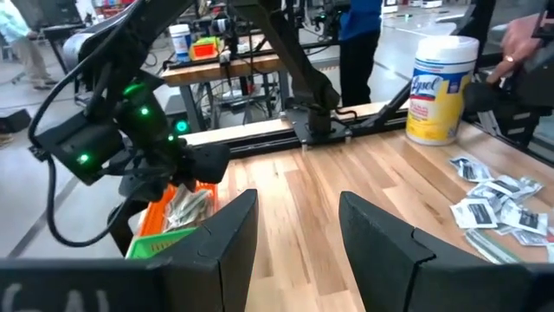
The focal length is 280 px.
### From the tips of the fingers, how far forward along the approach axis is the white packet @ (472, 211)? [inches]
11.1 inches.

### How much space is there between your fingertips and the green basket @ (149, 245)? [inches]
14.1 inches.

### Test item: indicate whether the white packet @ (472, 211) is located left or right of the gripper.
Right.

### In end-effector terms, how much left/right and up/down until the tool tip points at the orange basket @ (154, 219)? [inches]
8.3 inches to the left, 7.5 inches down.

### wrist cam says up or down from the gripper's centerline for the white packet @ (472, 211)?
Down.

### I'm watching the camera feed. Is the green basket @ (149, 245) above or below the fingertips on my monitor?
Below.

